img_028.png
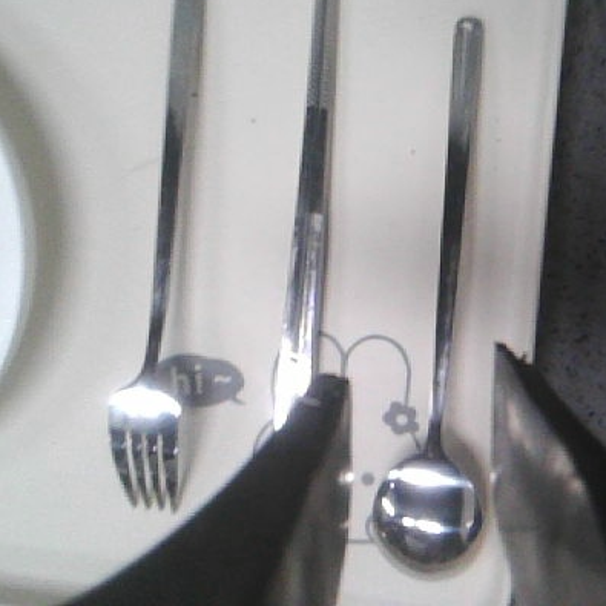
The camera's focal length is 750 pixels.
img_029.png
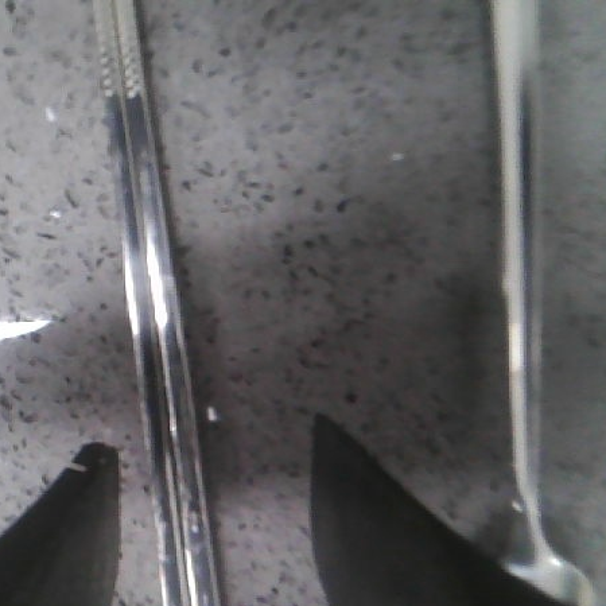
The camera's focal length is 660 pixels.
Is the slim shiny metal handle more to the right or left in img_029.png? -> Left.
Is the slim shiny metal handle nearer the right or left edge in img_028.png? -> Right.
